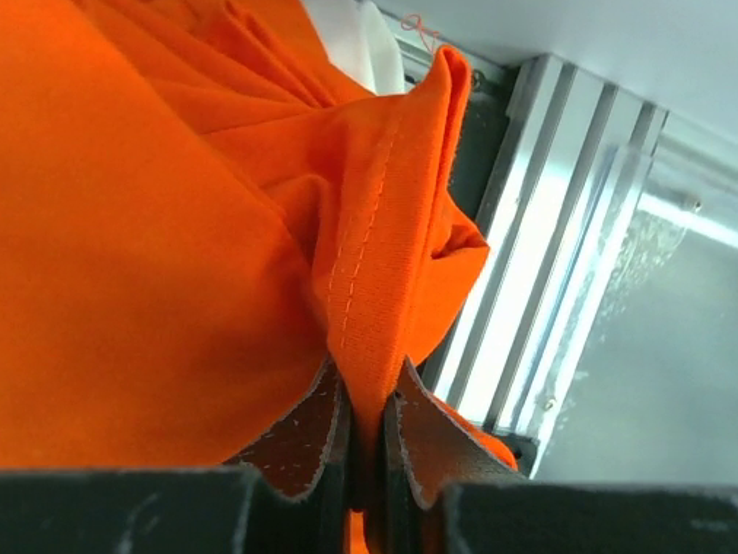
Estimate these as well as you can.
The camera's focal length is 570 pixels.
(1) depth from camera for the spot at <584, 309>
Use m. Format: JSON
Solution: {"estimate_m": 0.353}
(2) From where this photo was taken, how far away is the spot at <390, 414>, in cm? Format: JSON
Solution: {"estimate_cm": 9.7}
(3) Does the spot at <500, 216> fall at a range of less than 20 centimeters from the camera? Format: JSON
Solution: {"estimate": false}
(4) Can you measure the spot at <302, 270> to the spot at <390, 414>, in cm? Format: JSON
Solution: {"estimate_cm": 5.5}
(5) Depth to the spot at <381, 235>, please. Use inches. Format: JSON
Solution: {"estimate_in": 4.6}
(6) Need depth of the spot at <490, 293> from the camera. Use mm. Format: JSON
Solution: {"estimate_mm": 333}
